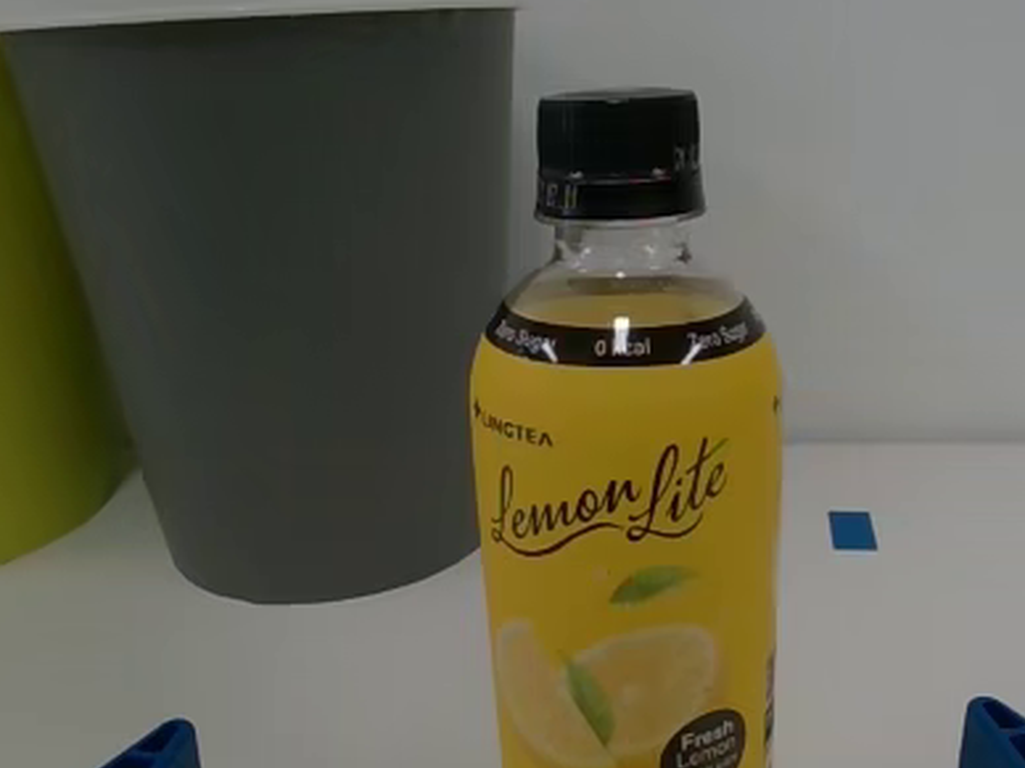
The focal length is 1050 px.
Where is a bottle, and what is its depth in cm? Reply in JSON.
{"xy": [627, 434], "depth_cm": 18.2}
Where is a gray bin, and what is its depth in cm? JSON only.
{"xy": [289, 288], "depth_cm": 37.0}
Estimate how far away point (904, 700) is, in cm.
35.2
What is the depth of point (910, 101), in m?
0.498
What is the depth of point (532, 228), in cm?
54.1
